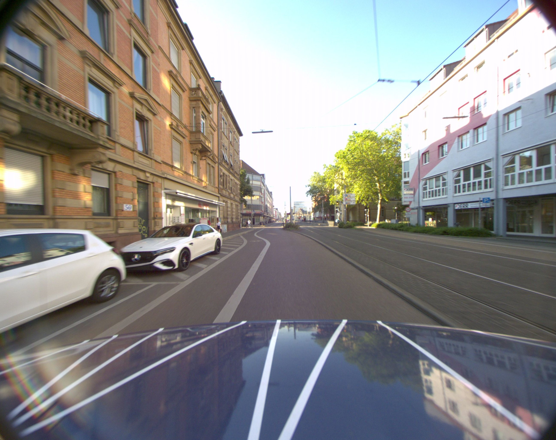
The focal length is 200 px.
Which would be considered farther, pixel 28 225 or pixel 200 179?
pixel 200 179

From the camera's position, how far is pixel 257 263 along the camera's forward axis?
7462 mm

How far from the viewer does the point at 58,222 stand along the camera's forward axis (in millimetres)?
6748

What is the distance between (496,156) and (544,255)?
1049cm

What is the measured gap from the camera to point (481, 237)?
51.8ft

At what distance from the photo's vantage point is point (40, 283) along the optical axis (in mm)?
2840

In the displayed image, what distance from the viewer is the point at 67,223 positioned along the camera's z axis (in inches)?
278

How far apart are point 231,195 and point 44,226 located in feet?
73.6

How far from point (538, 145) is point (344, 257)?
16593mm

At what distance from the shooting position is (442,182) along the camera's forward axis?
20996 mm

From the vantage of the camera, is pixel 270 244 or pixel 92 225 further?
pixel 270 244

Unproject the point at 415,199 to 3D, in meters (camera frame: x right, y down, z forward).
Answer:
(17.63, -2.92, 25.27)

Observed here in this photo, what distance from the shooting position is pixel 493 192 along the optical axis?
1583 centimetres

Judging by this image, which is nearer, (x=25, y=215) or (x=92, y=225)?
(x=25, y=215)

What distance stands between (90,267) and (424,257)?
1006 cm

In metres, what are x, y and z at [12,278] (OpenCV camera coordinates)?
(-3.59, 0.76, 2.63)

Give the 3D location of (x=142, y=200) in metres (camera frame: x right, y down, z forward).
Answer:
(-8.41, -1.35, 12.04)

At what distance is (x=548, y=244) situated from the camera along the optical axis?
12064 mm

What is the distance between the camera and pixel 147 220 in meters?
11.6

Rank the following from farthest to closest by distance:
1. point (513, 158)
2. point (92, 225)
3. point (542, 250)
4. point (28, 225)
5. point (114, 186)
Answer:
1. point (513, 158)
2. point (542, 250)
3. point (114, 186)
4. point (92, 225)
5. point (28, 225)

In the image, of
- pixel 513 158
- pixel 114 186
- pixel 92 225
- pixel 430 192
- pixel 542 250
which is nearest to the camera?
pixel 92 225

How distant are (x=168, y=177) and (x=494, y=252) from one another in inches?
738

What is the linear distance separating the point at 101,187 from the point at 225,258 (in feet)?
21.0
